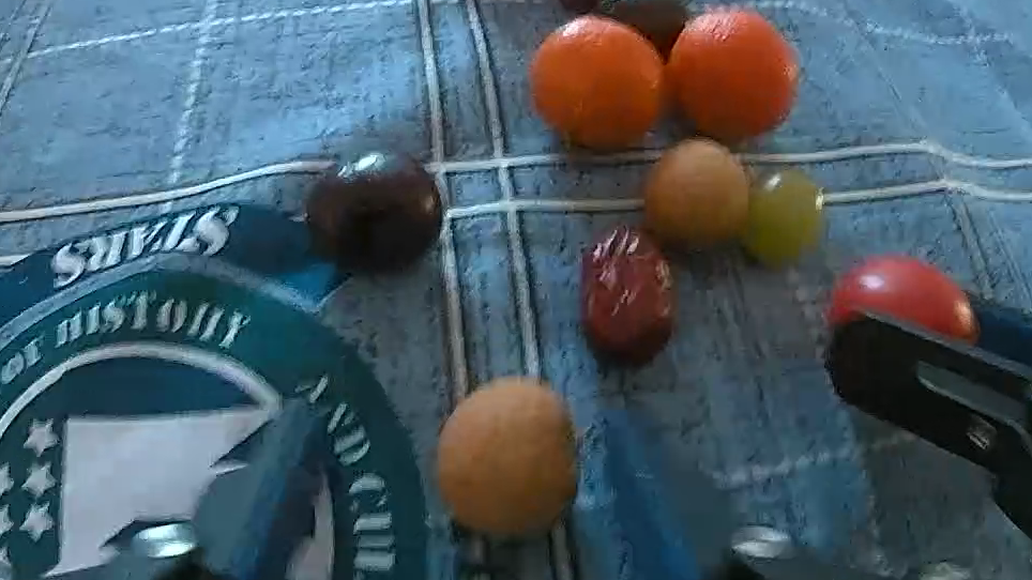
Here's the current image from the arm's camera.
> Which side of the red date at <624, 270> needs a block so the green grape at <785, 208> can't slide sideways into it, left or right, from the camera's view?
Right
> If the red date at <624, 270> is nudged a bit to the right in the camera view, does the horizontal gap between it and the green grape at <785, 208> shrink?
Yes
